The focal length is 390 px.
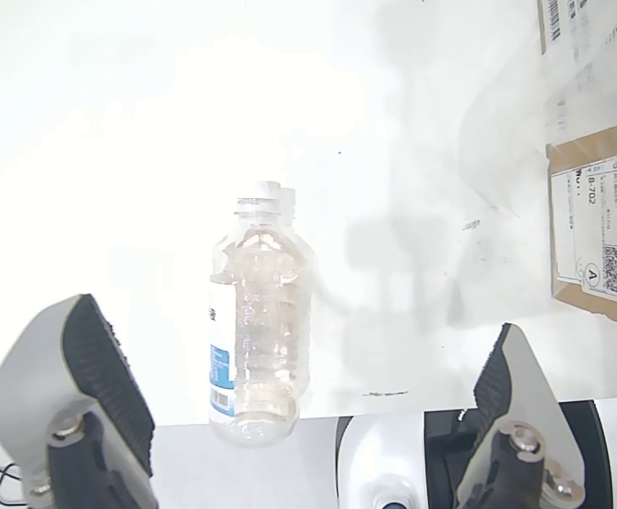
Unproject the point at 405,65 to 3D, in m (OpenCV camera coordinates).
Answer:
(0.068, -0.131, 0.290)

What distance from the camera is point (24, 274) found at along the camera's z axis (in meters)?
0.319

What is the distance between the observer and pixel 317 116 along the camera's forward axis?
296 mm

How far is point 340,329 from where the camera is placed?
30.4cm

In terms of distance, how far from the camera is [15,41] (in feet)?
1.004

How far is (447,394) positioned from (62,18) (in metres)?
0.414

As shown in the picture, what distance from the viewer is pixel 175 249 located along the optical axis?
0.308 metres

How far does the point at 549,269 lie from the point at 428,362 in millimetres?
114

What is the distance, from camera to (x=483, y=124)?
290 mm

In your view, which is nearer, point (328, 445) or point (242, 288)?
point (242, 288)

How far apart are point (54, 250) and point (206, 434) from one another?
820 mm

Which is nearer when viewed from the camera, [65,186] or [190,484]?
[65,186]

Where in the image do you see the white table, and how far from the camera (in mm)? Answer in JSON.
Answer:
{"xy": [121, 76], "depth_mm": 302}

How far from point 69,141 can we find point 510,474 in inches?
13.84

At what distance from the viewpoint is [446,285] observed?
0.298 metres

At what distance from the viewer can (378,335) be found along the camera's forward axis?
11.95 inches

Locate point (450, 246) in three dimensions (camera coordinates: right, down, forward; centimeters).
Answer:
(10.6, -0.6, 29.6)

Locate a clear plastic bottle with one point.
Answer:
[258, 314]

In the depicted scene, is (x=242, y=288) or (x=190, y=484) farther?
(x=190, y=484)
